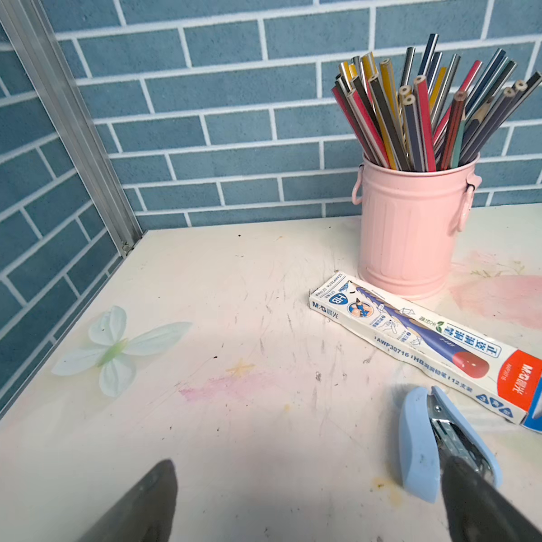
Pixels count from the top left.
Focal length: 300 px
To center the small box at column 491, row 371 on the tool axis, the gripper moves 0.132m to the right and 0.060m down.
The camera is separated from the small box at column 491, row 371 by 0.219m.
